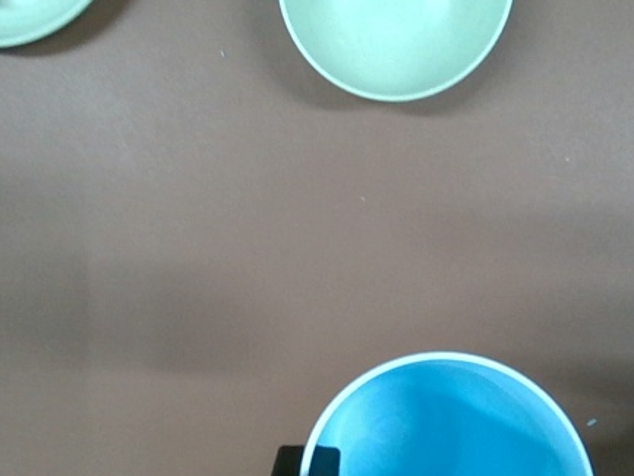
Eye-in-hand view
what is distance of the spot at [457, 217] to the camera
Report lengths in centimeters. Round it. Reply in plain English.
The camera sees the spot at [457, 217] at a depth of 40 centimeters.
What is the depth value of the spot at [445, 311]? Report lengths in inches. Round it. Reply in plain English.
The camera sees the spot at [445, 311] at a depth of 16 inches.
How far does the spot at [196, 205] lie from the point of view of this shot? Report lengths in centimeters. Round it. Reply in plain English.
Along the camera's viewing axis, the spot at [196, 205] is 41 centimeters out.
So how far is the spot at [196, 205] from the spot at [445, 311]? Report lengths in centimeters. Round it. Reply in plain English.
Taking depth into account, the spot at [196, 205] and the spot at [445, 311] are 19 centimeters apart.
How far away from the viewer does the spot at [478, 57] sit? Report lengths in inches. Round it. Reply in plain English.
Looking through the camera, the spot at [478, 57] is about 13 inches away.
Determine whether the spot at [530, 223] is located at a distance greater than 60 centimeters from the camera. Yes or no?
no
